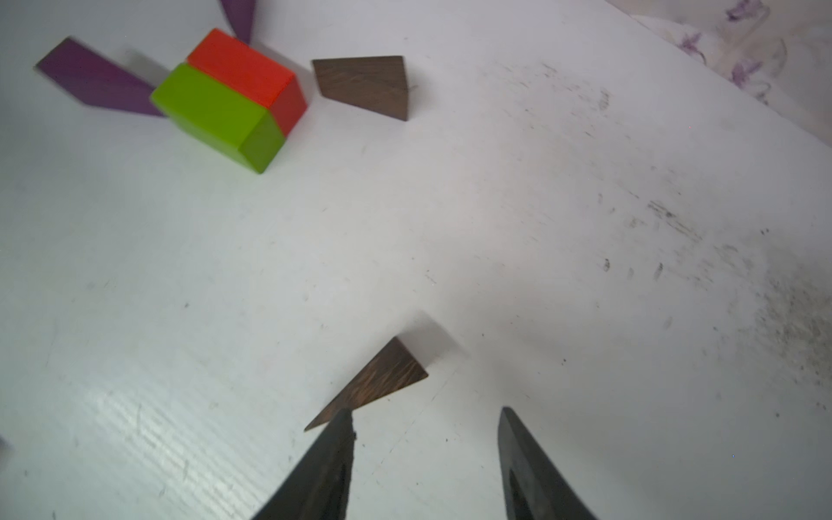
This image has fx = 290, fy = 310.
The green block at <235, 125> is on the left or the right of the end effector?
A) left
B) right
A)
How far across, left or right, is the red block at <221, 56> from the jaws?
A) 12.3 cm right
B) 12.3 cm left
B)
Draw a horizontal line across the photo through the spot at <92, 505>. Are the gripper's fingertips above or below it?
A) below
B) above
B)
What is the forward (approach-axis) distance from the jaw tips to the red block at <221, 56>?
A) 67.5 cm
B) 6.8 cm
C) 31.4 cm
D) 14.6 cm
D)
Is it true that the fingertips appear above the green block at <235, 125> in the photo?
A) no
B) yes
A)
